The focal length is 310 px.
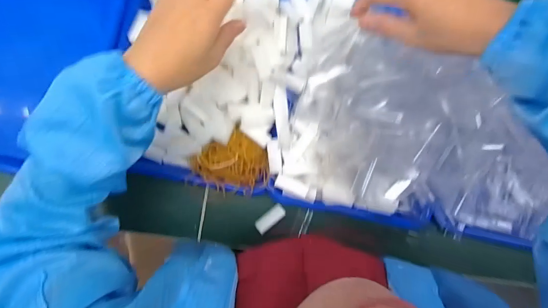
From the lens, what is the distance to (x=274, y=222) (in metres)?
0.448

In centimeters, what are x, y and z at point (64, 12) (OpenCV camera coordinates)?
(-35.5, -24.0, 53.0)

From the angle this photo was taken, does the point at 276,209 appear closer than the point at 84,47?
Yes

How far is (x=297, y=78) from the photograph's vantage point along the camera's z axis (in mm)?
433

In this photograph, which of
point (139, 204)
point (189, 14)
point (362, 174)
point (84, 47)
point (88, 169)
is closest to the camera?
point (88, 169)

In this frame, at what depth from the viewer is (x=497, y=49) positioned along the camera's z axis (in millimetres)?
257

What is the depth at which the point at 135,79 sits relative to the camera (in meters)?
0.276

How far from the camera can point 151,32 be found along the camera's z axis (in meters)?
0.309

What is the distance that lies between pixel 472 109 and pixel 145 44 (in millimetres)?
386

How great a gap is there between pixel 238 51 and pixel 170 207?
24.8 cm

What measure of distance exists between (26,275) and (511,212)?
59.2cm

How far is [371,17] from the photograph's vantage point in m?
0.324

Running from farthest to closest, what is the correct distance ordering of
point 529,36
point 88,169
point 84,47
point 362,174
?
point 84,47, point 362,174, point 88,169, point 529,36

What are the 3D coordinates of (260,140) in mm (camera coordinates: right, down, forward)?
(-18, -18, 432)

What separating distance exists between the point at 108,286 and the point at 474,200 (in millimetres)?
475

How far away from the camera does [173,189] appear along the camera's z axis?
475 mm

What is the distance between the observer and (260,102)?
0.436 metres

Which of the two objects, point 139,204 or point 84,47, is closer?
point 139,204

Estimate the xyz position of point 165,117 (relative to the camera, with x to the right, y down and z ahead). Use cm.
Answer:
(-14.9, -5.0, 43.1)

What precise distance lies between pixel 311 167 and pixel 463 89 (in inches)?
8.15

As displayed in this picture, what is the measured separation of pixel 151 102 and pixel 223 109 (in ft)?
0.480

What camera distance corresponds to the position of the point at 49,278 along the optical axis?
0.821 feet

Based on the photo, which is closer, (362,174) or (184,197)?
(362,174)
